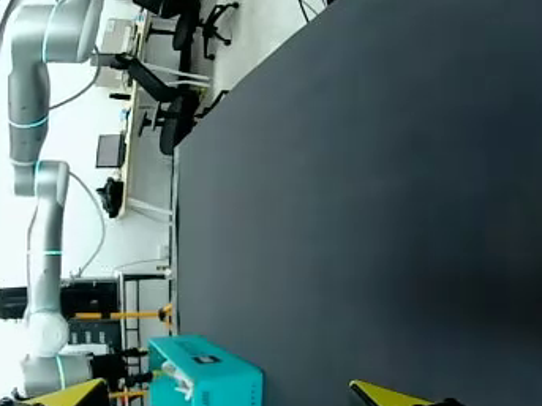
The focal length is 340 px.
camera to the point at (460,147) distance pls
approximately 338 mm
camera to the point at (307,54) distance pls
approximately 600 mm
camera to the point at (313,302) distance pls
approximately 524 mm
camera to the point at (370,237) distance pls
approximately 443 mm
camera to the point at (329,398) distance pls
approximately 454 mm
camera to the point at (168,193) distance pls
approximately 3450 mm
